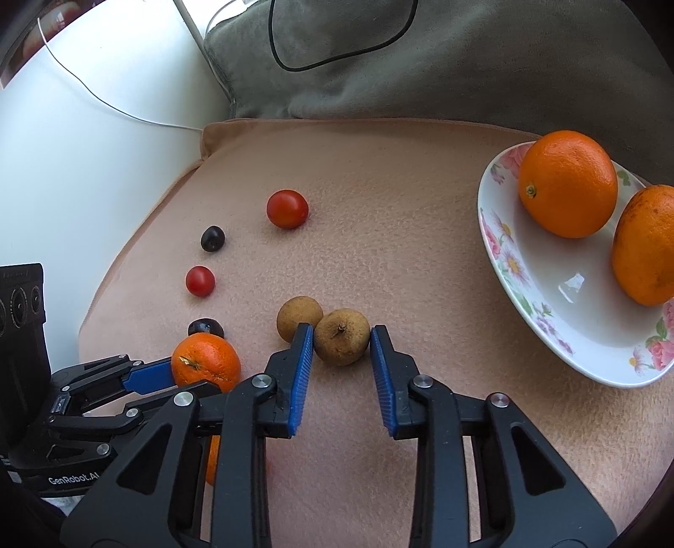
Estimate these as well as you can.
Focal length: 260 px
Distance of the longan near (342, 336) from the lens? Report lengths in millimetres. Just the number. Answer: 113
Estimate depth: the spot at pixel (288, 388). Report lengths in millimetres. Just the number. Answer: 76
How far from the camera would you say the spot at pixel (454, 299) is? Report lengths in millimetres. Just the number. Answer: 129
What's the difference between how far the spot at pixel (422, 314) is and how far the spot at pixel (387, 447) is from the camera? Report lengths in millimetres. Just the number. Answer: 35
